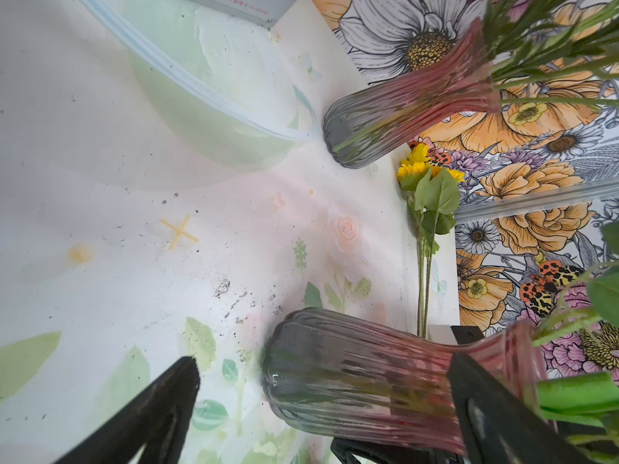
Ranking point (93, 292) and point (601, 366) by depth, the farther comes out as point (601, 366).
The picture puts point (284, 205) at a depth of 31.4 centimeters.
The distance between the lens and point (578, 81) is 44.8 centimeters.
